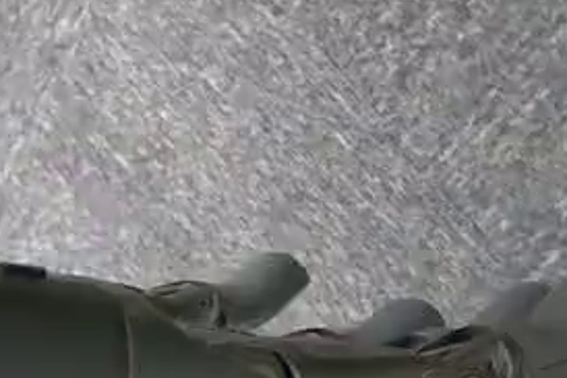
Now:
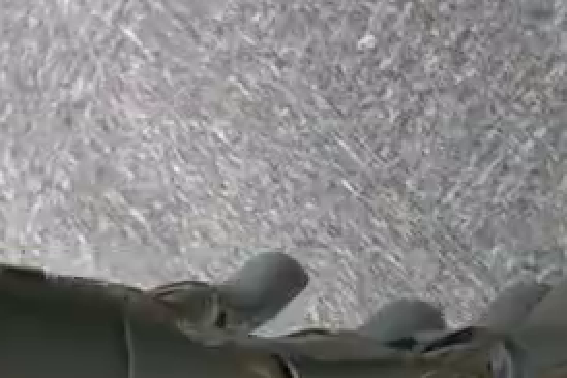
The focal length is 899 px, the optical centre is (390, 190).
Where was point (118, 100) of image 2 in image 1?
[105, 40]
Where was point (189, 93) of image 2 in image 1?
[179, 38]
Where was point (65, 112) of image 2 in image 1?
[47, 51]
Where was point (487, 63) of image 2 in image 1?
[492, 20]
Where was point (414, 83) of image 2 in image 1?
[415, 38]
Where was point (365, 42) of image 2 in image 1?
out of view
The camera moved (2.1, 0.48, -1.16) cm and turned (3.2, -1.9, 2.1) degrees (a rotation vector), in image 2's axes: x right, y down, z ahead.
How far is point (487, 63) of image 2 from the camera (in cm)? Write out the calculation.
Same point in image 1: (492, 20)
Lens distortion: small
Without the rotation = (492, 20) rotated by (-3.2, 1.9, -2.1) degrees = (516, 67)
Shift in x = 516 - 487 = 29 px
Pixels from centre = 516 - 390 = 126 px
Depth = (focal length * move right - pixels from centre * move ahead) / shift = (899 * 2.1 - 126 * (-1.16)) / 29 = (1887.9 - (-146.16)) / 29 = 2034.06 / 29 = 70.1 cm
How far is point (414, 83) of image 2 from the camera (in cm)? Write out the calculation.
Same point in image 1: (415, 38)
Lens distortion: small
Without the rotation = (415, 38) rotated by (-3.2, 1.9, -2.1) degrees = (440, 88)
Shift in x = 440 - 414 = 26 px
Pixels from centre = 440 - 390 = 50 px
Depth = (focal length * move right - pixels from centre * move ahead) / shift = (899 * 2.1 - 50 * (-1.16)) / 26 = (1887.9 - (-58)) / 26 = 1945.9 / 26 = 74.8 cm
